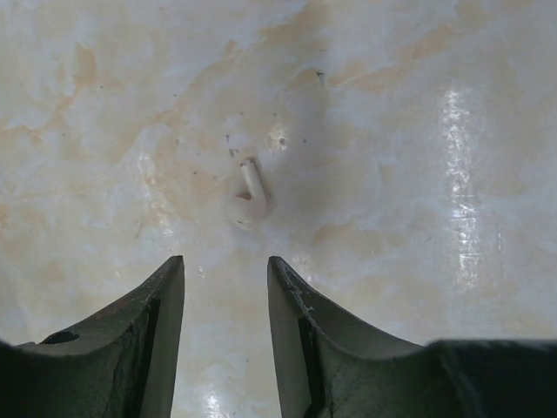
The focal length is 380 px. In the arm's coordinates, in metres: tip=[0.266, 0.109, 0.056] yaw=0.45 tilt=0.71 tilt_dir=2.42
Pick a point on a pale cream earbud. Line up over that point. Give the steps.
Pale cream earbud: pixel (247, 209)
Going straight down, the gripper lands at: (254, 234)
Offset right in the image ≈ -0.004 m
Offset up in the image ≈ 0.013 m
Image right, in the arm's axes = (cos(yaw), sin(yaw)) = (cos(0.45), sin(0.45)) = (0.900, 0.435)
Image up, in the arm's axes = (-sin(yaw), cos(yaw)) = (-0.435, 0.900)
Move = offset right × image right + offset up × image up = -0.004 × (0.900, 0.435) + 0.013 × (-0.435, 0.900) = (-0.009, 0.010) m
Target = tip + move = (0.266, 0.109) + (-0.009, 0.010) = (0.257, 0.119) m
Length of the move = √((-0.009)² + 0.010²) = 0.013 m
Lined up already (within 0.02 m)? 0.013 < 0.02, so yes
